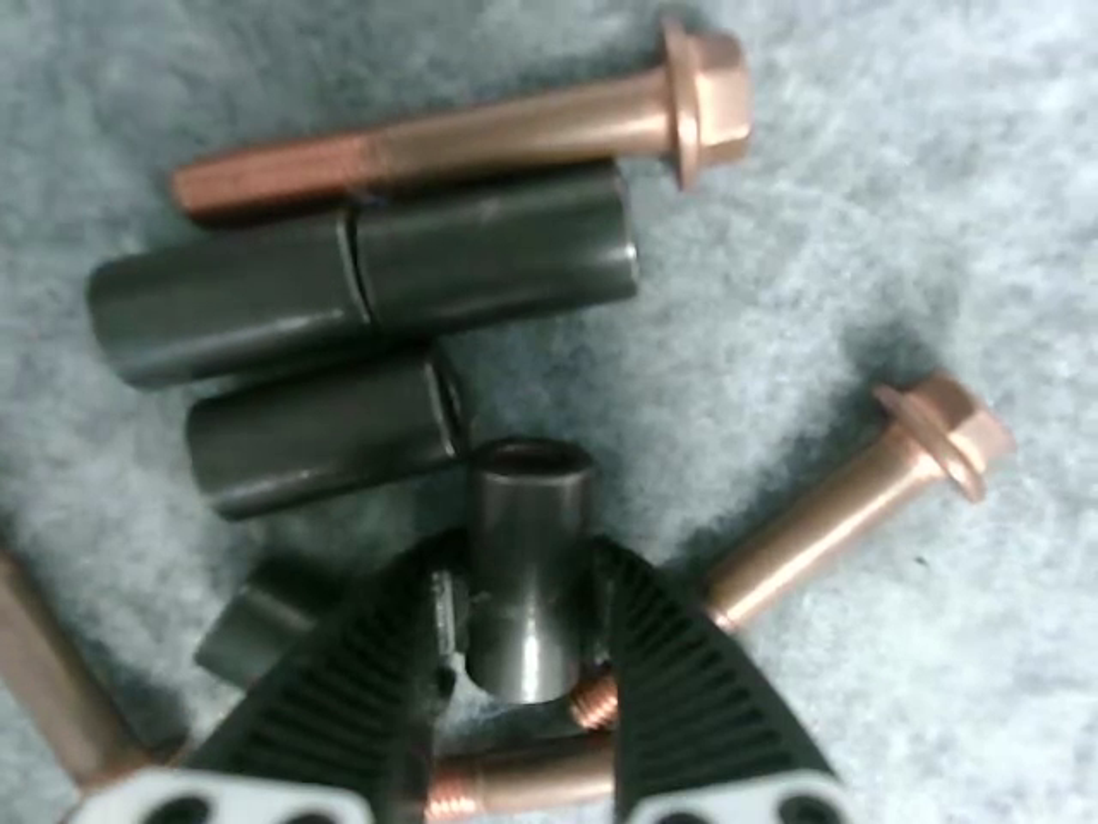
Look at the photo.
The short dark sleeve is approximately 17 mm in width.
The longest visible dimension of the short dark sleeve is 36 mm.
